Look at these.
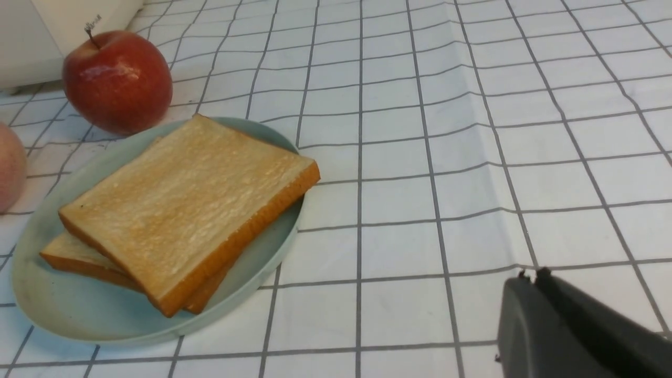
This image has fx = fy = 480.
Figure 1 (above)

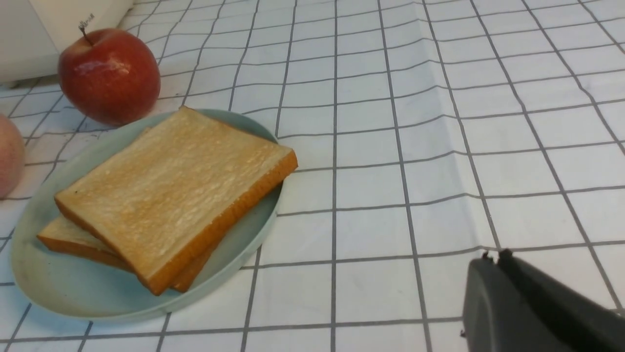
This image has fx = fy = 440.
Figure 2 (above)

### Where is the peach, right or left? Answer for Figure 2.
Left.

